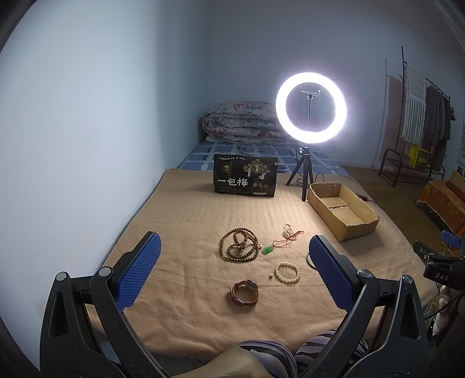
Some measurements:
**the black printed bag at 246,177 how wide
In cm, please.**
That'd be about 14.4 cm.

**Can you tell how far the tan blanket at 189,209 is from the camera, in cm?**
Somewhere near 58.9 cm.

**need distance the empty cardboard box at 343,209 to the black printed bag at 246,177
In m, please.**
I get 0.396 m.

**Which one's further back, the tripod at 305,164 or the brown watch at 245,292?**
The tripod, it's more distant.

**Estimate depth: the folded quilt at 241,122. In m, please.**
Around 1.346 m.

